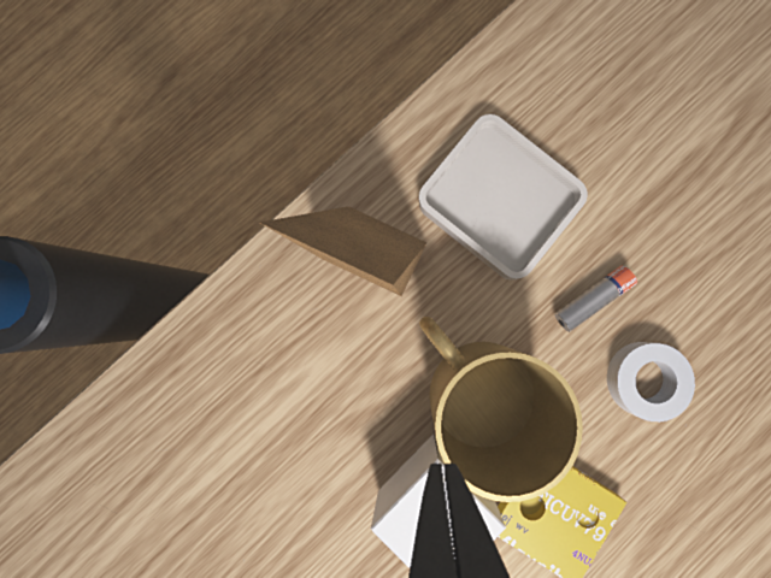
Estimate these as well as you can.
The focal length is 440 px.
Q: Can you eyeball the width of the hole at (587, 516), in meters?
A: about 0.018 m
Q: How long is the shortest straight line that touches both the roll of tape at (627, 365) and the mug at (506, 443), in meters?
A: about 0.057 m
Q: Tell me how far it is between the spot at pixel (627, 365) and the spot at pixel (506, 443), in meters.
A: about 0.109 m
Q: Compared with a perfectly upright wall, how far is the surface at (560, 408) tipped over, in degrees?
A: about 0 deg
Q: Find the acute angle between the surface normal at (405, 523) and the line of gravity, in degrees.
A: about 0 deg
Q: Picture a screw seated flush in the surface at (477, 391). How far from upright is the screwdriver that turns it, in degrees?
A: about 0 deg
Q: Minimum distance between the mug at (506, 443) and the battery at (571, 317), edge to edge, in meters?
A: about 0.040 m
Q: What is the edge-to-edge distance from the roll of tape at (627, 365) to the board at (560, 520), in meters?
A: about 0.059 m
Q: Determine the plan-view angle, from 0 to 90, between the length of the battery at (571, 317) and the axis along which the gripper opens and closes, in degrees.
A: about 35 deg
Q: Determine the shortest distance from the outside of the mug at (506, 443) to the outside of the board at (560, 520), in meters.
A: about 0.013 m
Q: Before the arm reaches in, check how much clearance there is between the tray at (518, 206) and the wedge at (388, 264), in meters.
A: about 0.016 m
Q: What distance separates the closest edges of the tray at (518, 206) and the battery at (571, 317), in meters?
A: about 0.038 m
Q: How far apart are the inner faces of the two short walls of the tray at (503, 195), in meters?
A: about 0.096 m
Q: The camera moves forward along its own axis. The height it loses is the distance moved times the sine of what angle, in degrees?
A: about 85 deg
